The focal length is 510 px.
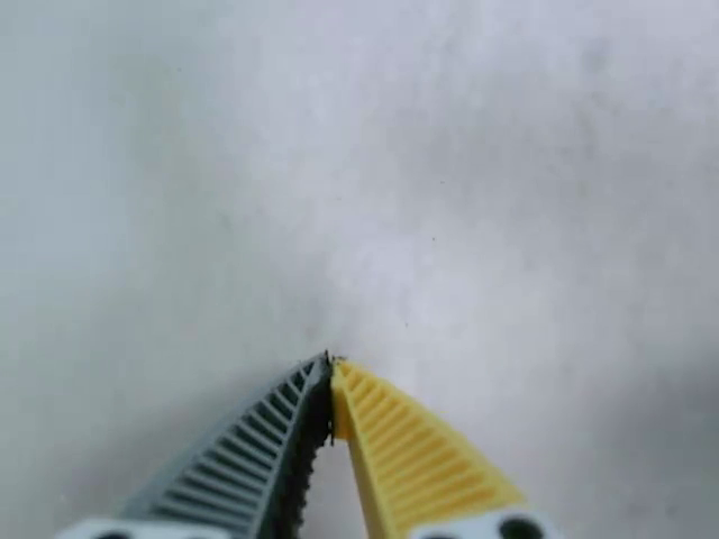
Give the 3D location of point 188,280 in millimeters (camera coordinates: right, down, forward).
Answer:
(-52, 3, 153)

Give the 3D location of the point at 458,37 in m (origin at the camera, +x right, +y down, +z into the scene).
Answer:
(0.031, -0.074, 0.161)

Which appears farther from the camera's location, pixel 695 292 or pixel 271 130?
pixel 271 130

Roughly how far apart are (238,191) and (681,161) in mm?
131

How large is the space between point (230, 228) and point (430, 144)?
2.61 inches

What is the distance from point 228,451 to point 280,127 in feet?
0.345

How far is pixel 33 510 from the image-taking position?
143 mm

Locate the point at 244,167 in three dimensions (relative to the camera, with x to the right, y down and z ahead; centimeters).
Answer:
(-3.7, -3.2, 15.9)

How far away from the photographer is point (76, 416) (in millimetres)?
148

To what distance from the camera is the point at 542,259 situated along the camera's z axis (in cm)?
14.5

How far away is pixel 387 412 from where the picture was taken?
0.100 m

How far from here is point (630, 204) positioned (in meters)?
0.146

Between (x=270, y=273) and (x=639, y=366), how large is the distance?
0.106 m

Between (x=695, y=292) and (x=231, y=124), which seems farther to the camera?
(x=231, y=124)

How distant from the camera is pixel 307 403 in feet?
0.347

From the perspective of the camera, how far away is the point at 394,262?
0.487 ft

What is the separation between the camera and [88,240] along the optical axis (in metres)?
0.158

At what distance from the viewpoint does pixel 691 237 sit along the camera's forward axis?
0.142m

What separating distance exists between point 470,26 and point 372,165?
0.055 meters

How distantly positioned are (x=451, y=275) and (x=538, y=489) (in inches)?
2.39
